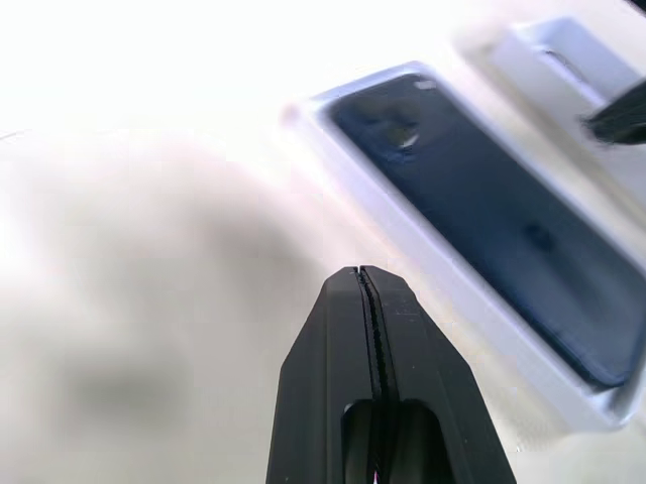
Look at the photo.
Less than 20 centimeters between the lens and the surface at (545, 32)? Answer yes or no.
No

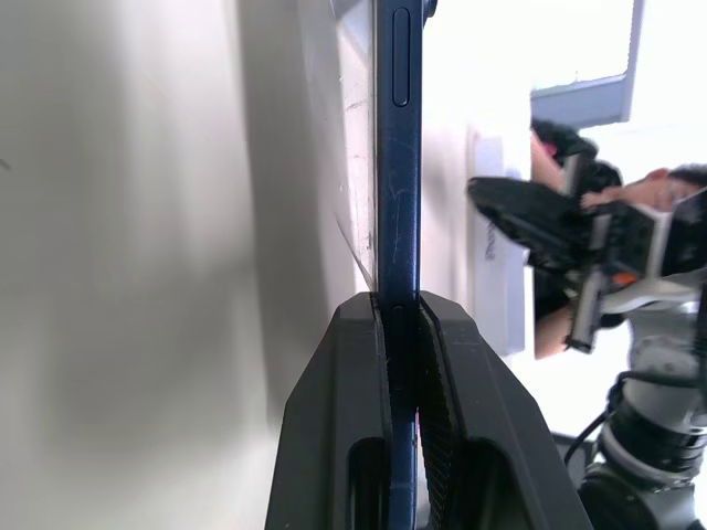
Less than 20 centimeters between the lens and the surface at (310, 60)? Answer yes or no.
Yes

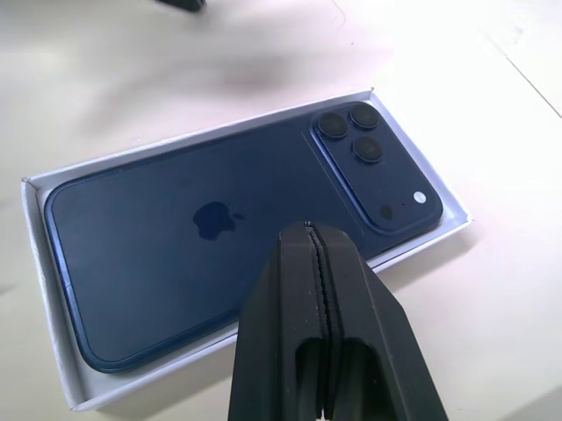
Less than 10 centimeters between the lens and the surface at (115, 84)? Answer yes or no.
No

